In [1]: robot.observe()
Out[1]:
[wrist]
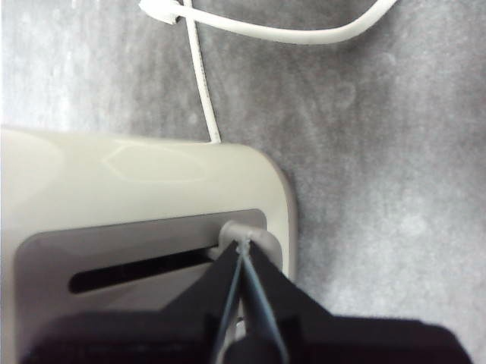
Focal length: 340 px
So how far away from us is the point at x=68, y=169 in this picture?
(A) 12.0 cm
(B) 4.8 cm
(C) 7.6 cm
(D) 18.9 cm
(A)
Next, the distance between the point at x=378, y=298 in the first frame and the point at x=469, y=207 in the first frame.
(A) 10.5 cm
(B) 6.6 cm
(B)
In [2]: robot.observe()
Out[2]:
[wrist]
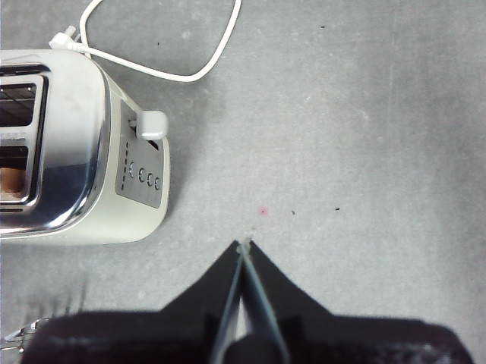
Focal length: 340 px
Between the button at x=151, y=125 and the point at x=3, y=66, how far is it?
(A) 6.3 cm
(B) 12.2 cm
(B)
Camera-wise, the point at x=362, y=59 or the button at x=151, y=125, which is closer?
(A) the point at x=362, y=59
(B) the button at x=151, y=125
(B)
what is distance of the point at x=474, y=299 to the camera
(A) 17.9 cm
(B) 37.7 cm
(B)
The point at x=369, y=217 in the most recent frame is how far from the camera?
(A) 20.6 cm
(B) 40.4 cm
(B)
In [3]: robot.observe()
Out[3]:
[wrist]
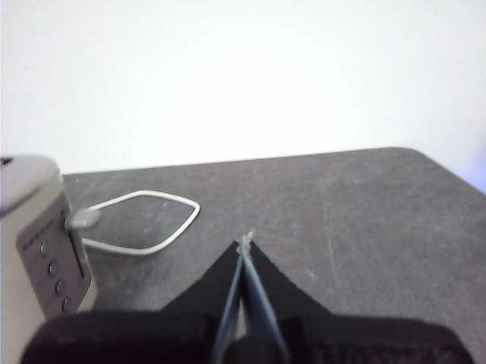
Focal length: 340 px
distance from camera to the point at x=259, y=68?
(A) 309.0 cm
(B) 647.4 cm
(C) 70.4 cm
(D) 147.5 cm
(C)
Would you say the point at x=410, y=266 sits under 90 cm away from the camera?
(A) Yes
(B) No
(A)
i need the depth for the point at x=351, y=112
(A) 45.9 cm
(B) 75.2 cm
(B)
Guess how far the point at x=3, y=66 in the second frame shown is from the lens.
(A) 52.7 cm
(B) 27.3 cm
(B)
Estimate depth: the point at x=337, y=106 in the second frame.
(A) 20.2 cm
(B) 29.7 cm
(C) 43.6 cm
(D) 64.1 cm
(C)
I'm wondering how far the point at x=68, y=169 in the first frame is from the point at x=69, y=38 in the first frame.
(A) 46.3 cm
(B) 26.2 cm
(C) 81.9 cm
(A)
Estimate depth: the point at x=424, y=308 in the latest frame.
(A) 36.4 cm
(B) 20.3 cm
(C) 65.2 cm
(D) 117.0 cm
(A)
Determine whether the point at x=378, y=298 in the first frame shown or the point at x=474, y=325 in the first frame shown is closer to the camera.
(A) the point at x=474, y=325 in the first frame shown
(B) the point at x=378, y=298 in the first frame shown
(A)
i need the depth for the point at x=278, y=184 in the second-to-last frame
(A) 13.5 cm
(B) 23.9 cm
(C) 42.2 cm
(C)
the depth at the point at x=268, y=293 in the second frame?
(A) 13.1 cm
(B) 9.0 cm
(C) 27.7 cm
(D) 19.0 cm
(B)
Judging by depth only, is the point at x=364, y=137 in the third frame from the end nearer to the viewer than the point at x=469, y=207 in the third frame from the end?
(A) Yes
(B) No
(B)
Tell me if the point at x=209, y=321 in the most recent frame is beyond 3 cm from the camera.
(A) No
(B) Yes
(B)
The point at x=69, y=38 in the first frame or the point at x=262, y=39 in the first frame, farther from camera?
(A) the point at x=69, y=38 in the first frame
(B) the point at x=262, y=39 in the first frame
(A)
